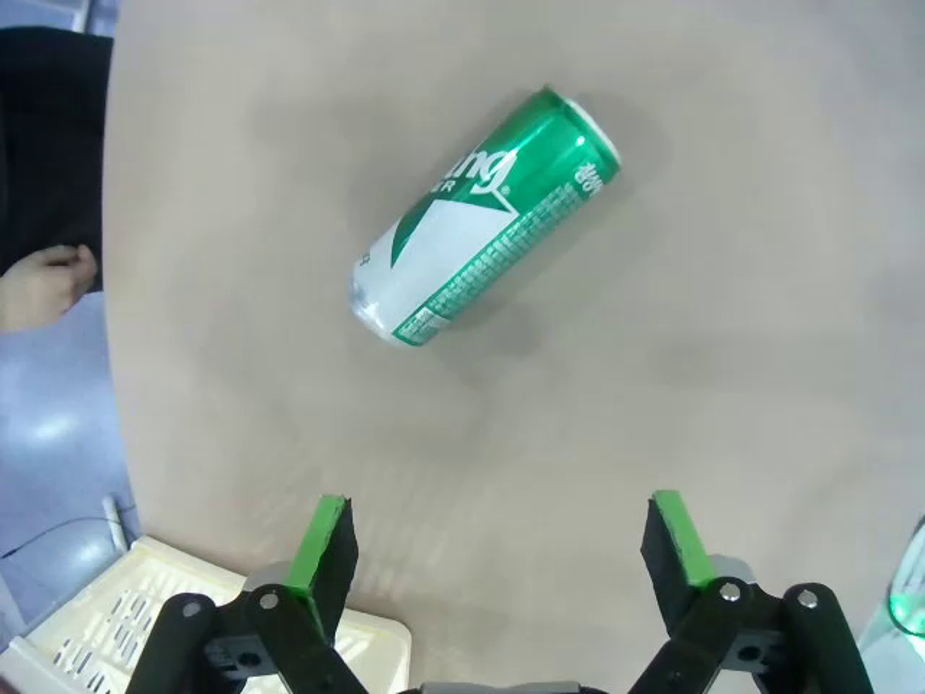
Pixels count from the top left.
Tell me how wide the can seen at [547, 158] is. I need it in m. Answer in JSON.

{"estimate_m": 0.049}

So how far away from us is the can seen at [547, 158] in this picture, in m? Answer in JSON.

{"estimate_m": 0.202}

